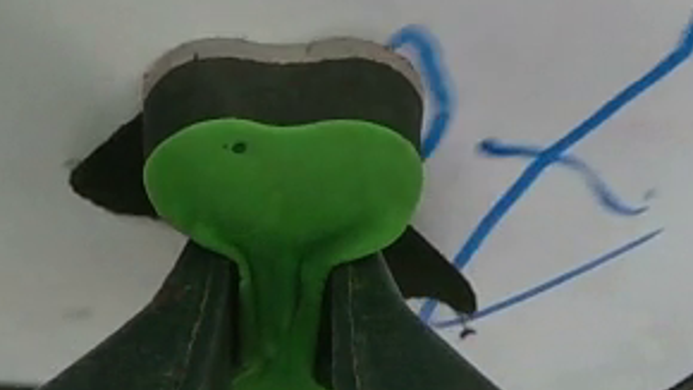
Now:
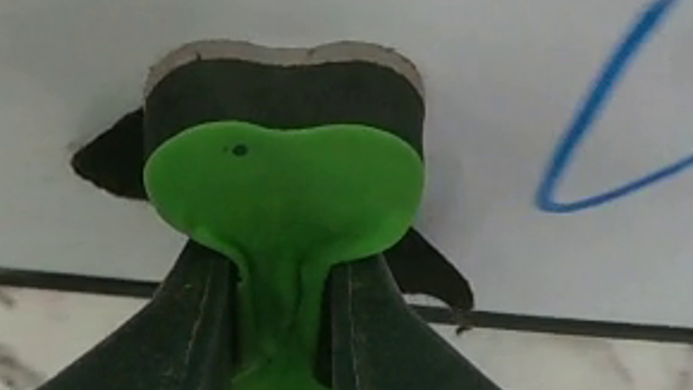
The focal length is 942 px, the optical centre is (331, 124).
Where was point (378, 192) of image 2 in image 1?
moved
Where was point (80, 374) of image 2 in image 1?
on the gripper
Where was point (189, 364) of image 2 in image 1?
on the gripper
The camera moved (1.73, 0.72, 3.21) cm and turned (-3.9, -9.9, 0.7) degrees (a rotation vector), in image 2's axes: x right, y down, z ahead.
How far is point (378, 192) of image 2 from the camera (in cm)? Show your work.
In image 1: it moved, so can't triangulate
Depth by eye ≈ 12.3 cm
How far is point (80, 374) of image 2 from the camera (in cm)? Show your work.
In image 1: it moves with the camera, so can't triangulate
Depth by eye ≈ 9.1 cm
